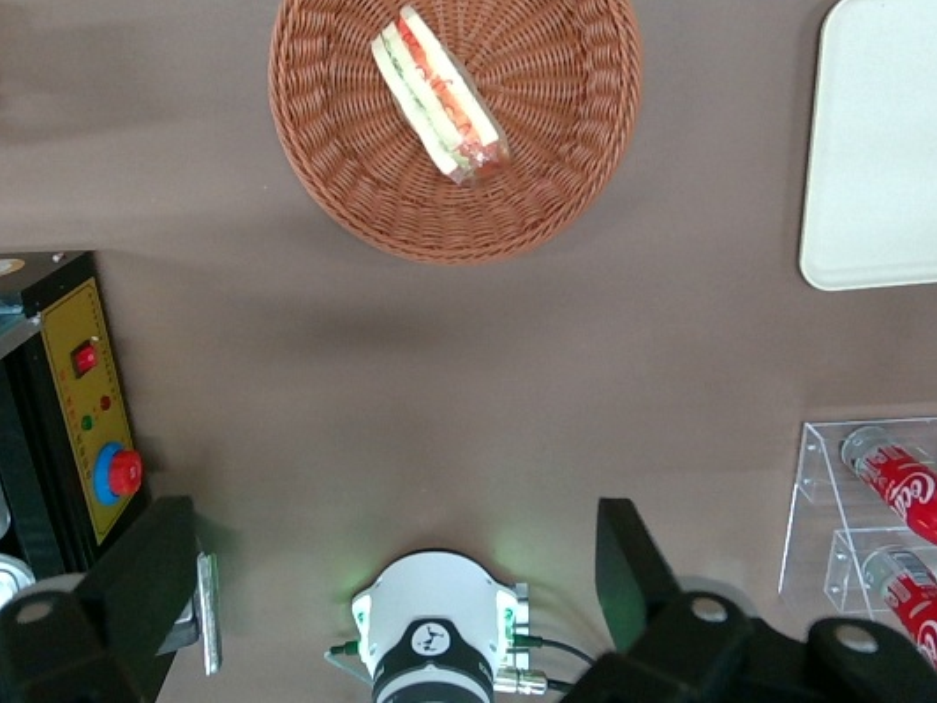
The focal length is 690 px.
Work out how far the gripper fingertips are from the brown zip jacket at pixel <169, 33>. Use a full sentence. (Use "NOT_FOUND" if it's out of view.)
NOT_FOUND
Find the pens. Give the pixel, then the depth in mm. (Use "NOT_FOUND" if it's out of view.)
NOT_FOUND
Where in the image can you see the wicker basket? (Use "NOT_FOUND" if it's out of view.)
<458, 69>
